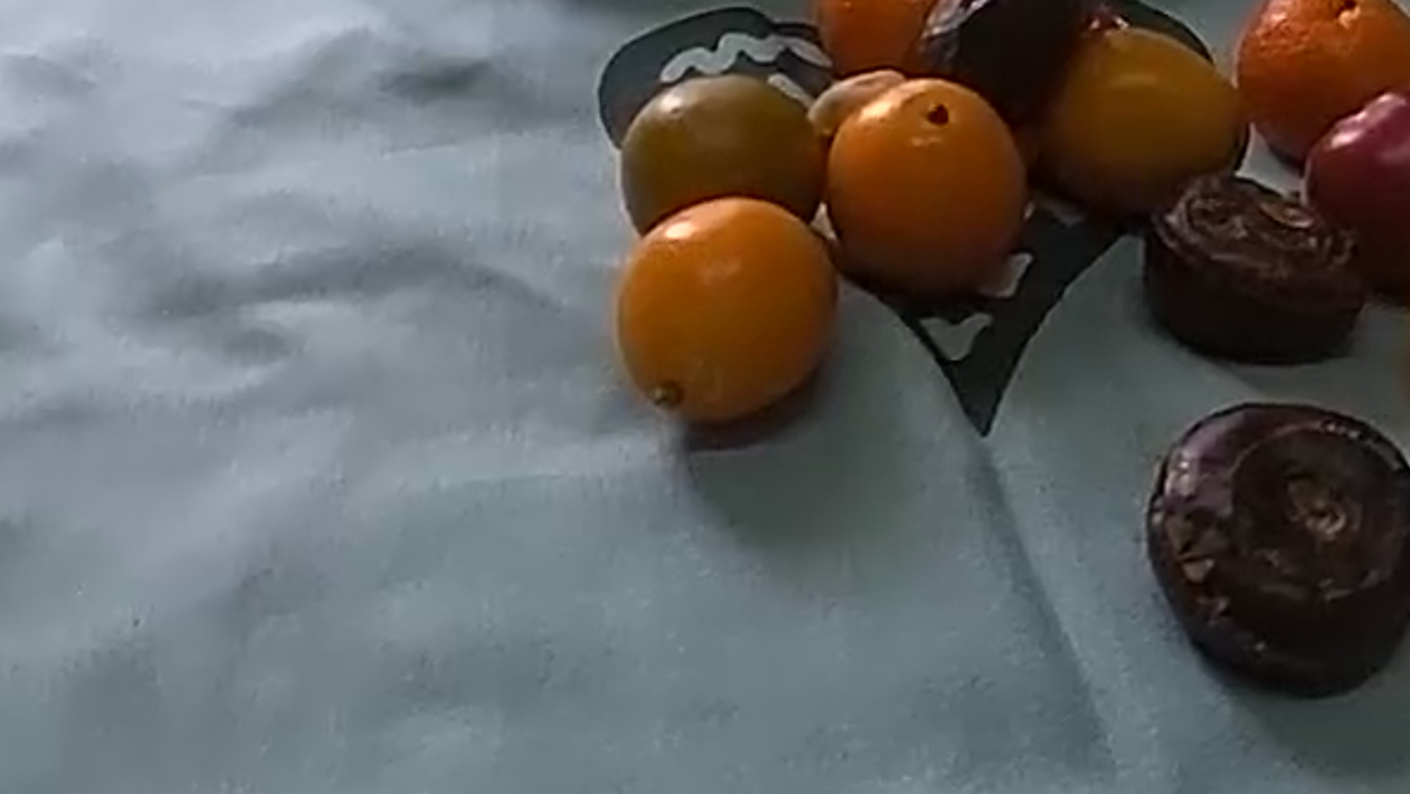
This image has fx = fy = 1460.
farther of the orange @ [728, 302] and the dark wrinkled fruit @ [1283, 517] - The orange.
